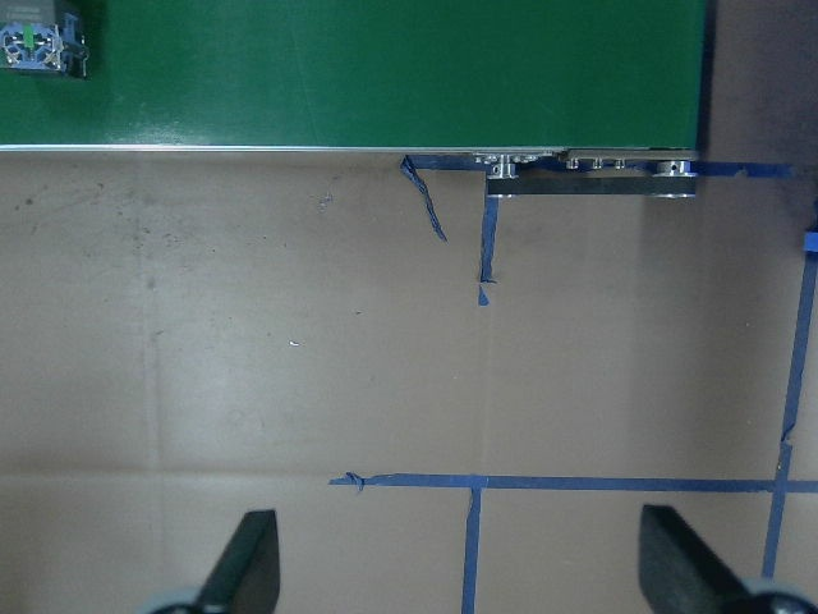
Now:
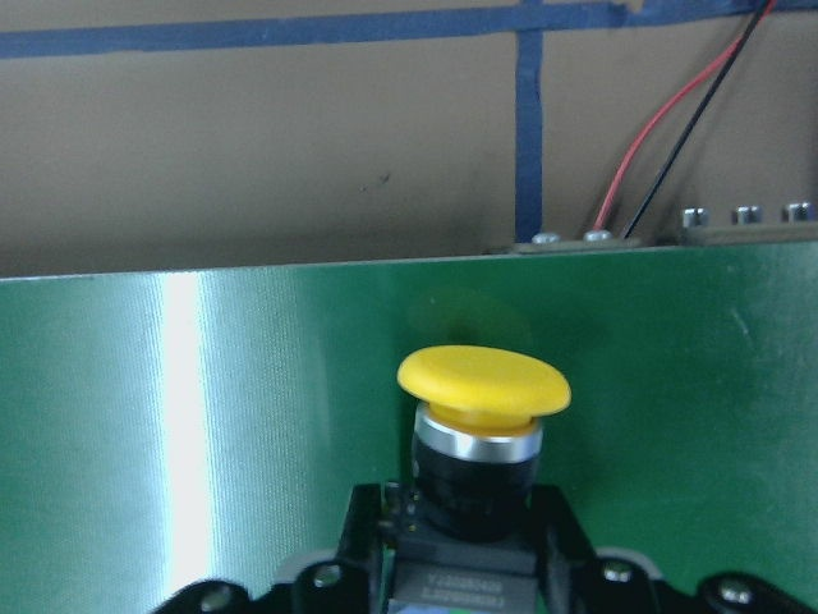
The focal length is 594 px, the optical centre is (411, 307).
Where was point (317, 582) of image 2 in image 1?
on the gripper
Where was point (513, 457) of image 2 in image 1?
out of view
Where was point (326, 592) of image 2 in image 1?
on the gripper
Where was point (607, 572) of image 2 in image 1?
on the gripper
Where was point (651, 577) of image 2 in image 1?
on the gripper
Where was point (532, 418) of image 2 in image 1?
out of view
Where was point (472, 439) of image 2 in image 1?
out of view
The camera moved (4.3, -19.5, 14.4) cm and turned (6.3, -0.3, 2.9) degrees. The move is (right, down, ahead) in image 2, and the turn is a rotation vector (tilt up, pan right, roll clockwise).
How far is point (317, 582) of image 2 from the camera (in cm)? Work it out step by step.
In image 1: it moves with the camera, so can't triangulate
Depth by eye ~ 11.1 cm
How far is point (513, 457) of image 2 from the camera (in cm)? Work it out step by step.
In image 1: out of view, so can't triangulate
Depth by eye ~ 13.6 cm
